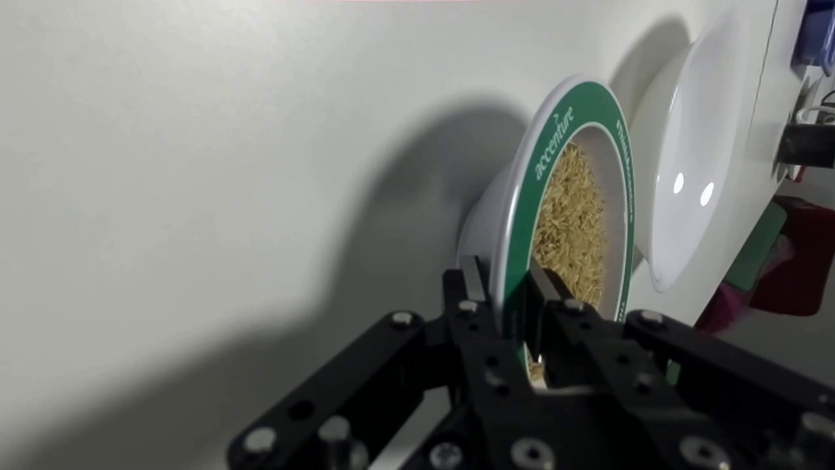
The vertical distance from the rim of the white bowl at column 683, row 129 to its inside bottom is 3.3 cm.
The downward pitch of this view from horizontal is 42°.
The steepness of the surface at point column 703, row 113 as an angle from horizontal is 42°.
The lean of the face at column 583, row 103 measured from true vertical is 85°.
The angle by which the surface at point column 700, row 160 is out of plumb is 47°.
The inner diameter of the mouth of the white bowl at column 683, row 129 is 21.4 cm.
